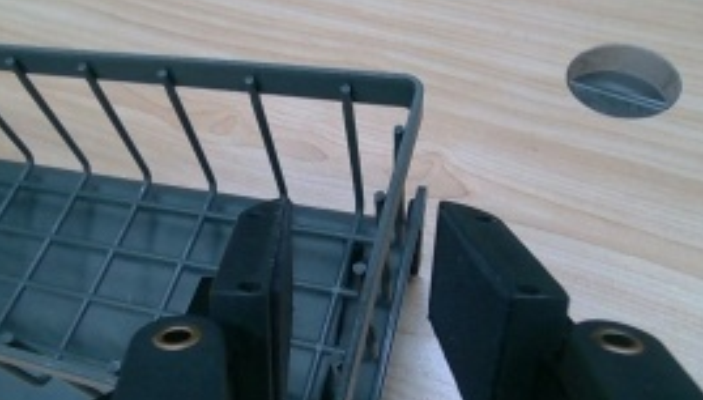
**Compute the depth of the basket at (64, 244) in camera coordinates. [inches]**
I'd say 8.9 inches.

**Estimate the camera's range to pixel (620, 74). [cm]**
Approximately 29.4 centimeters.

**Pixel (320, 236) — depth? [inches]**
Depth: 8.6 inches.

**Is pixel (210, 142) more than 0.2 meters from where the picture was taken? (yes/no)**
yes

